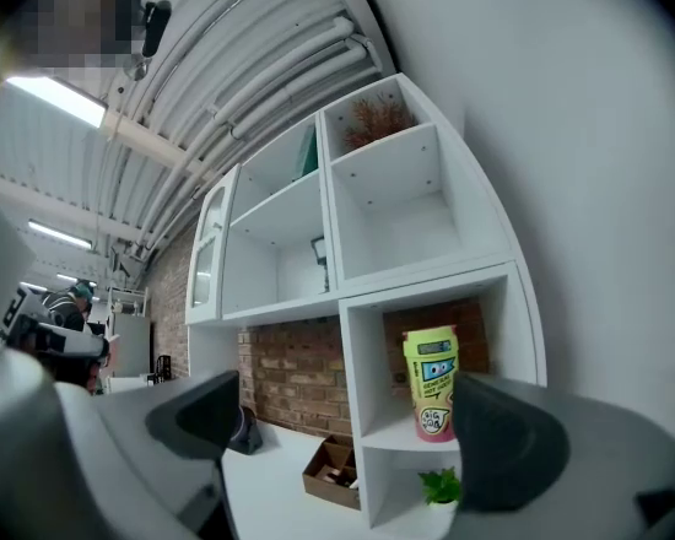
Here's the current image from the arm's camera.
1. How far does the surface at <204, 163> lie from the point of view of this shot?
1.226 m
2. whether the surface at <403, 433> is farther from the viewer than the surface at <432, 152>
nope
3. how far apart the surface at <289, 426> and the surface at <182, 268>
1.853 m
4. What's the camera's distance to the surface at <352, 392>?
0.270 m
